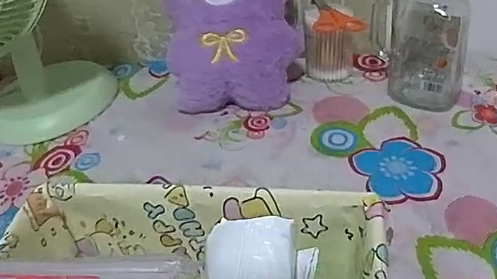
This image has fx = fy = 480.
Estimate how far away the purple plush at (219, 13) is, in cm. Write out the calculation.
Physical size ~ 11.9 cm
Edges: (170, 17), (284, 9)
Apparent size = sqrt((284 - 170)**2 + (17 - 9)**2) = 114 px
Distance from the camera = focal length * physical size / apparent size = 480 * 11.9 / 114 = 50.1 cm
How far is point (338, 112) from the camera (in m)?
0.477
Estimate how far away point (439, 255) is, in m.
0.322
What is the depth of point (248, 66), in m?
0.466
